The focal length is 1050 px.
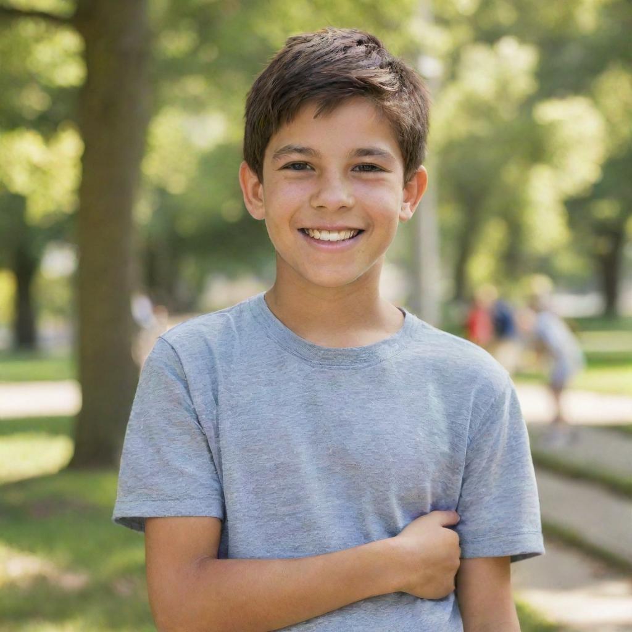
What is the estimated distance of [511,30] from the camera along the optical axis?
1216 inches

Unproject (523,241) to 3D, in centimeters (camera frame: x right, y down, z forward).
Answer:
(678, -245, 3419)

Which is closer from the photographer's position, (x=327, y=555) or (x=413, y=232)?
(x=327, y=555)

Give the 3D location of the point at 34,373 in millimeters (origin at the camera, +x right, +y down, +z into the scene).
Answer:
(-6608, 1339, 24562)

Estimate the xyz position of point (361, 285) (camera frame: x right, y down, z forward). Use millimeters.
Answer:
(96, -64, 2195)

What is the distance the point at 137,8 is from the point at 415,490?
8902mm

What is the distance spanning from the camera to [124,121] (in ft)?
33.1

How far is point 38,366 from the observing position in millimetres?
27406

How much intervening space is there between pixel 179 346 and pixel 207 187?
3426 cm

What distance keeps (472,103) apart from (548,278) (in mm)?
40023

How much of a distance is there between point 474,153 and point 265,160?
29843 millimetres

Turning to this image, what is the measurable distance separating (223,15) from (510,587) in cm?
1125

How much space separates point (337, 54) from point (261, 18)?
10400 mm

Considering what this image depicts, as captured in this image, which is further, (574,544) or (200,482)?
(574,544)

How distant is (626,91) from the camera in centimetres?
1989

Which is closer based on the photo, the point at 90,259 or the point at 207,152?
the point at 90,259

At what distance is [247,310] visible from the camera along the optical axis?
7.15 feet

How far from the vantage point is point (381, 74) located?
213 centimetres

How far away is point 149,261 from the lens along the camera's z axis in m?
50.5

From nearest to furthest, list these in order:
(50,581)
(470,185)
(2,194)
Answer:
1. (50,581)
2. (2,194)
3. (470,185)

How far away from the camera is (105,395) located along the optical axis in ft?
33.9

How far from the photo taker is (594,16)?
17859 millimetres

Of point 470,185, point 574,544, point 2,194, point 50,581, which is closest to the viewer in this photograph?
point 50,581
